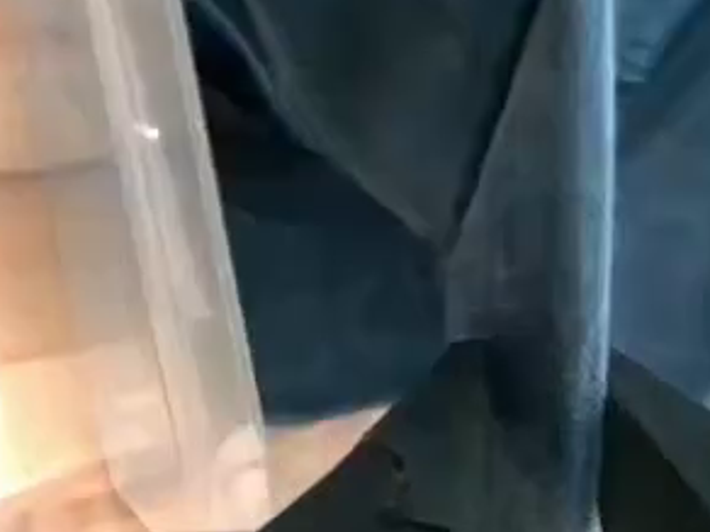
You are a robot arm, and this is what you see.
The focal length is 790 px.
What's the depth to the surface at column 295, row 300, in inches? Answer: About 10.5 inches.
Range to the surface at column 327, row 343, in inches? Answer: Estimated at 10.7 inches.
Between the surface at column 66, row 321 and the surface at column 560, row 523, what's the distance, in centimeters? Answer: Close to 19.0 centimeters.
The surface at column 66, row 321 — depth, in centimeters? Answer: It's 25.0 centimeters away.
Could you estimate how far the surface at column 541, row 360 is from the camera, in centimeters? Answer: I'd estimate 9.4 centimeters.
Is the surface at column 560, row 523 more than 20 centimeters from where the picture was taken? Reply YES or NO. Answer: NO
